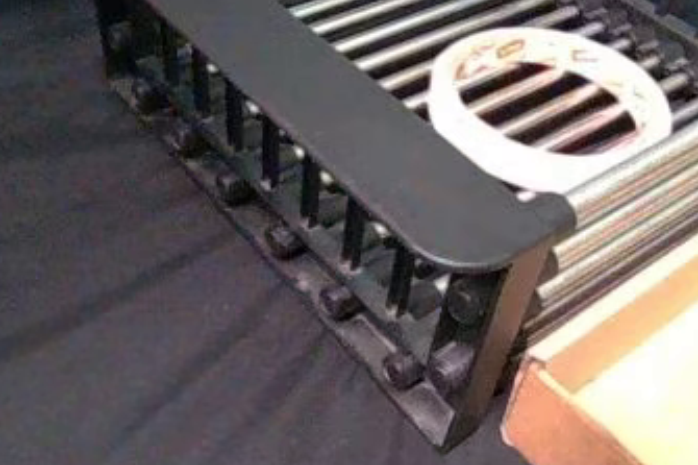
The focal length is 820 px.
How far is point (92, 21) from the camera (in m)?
0.384
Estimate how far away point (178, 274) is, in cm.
28.3
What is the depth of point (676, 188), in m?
0.235
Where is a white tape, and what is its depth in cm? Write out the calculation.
Position in the image: (536, 169)
Endpoints: (430, 100), (669, 121)
Apparent span = sqrt((669 - 430)^2 + (121 - 100)^2) = 240 px
Real span ≈ 9.1 cm
Distance = focal length * real span / apparent span = 820 * 9.1 / 240 = 31.1 cm
